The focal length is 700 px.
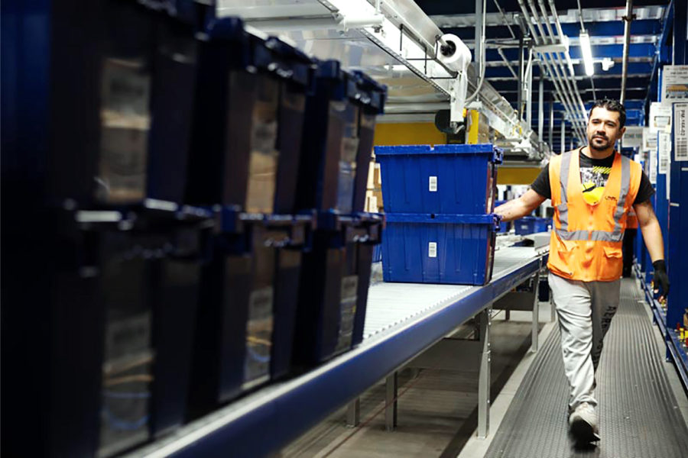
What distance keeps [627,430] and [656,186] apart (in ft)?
19.0

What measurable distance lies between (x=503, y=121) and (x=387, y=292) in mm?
5516

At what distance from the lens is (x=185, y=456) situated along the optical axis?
1063mm

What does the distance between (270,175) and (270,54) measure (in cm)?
24

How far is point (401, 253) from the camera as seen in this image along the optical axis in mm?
3848

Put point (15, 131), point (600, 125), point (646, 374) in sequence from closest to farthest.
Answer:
point (15, 131), point (600, 125), point (646, 374)

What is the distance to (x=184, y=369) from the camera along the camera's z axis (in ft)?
3.77

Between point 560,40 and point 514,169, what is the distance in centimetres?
633

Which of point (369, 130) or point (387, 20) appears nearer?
point (369, 130)

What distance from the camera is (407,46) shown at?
14.8 ft

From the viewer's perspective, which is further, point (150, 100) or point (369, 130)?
point (369, 130)

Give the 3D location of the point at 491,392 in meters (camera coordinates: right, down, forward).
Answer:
(1.09, 1.22, 5.17)

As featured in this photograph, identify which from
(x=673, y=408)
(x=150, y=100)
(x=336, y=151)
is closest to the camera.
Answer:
(x=150, y=100)

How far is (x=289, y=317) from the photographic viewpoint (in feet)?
4.98

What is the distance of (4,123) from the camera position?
34.1 inches

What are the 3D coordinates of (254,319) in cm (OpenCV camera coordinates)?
(-18, 18, 137)

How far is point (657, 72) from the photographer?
32.2 feet

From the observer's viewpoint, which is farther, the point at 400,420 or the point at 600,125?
the point at 400,420

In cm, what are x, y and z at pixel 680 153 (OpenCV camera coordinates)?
(250, -56, 517)

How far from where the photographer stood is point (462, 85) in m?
5.45

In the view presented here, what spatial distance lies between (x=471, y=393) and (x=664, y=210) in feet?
14.6

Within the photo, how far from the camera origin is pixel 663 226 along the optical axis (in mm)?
8562

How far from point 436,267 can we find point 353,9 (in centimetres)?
141
